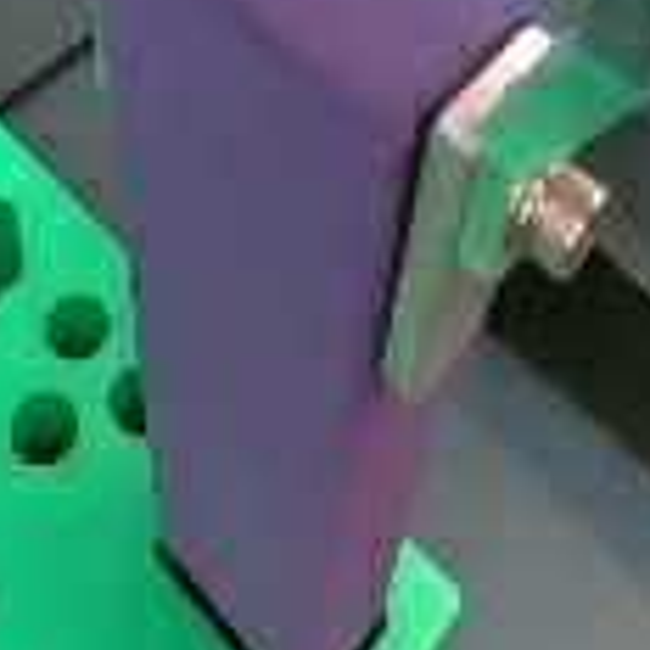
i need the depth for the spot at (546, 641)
approx. 311 mm
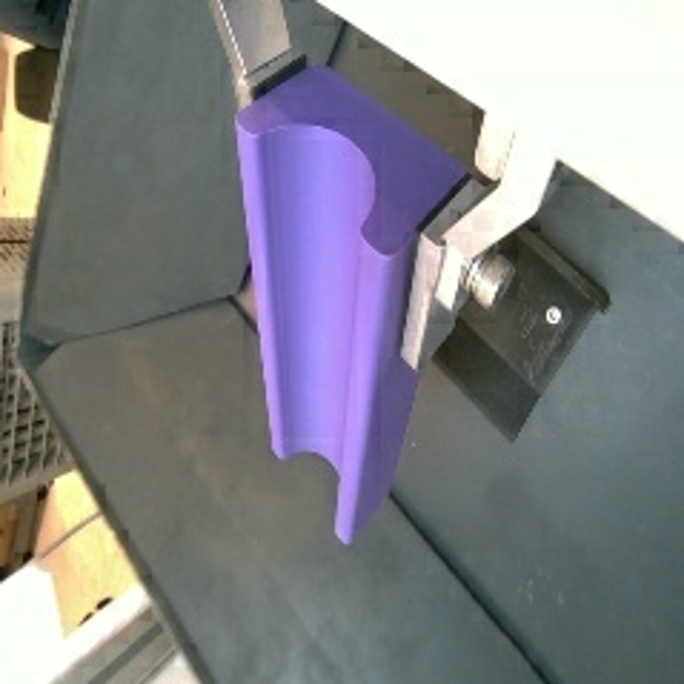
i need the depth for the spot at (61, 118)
approx. 407 mm
